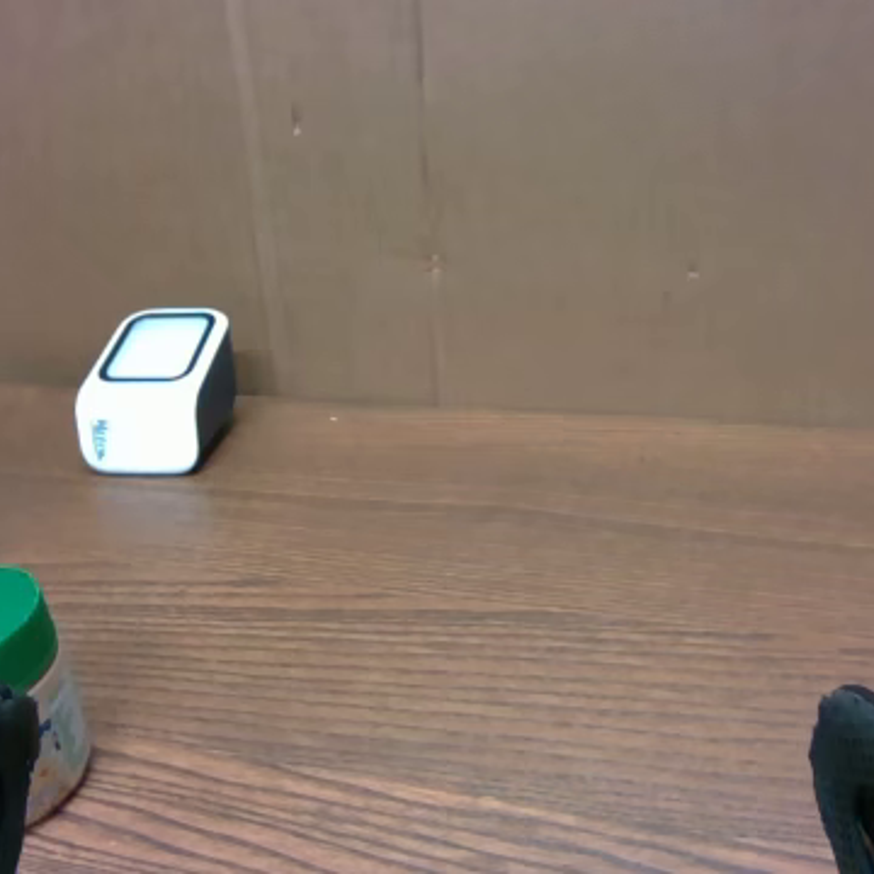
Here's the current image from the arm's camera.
Rotate the picture 90 degrees clockwise: which edge, top or bottom, is the white barcode scanner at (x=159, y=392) now closer to?
Answer:
top
Rotating the image by a half turn, which half holds the white barcode scanner, left or right?
Answer:
right
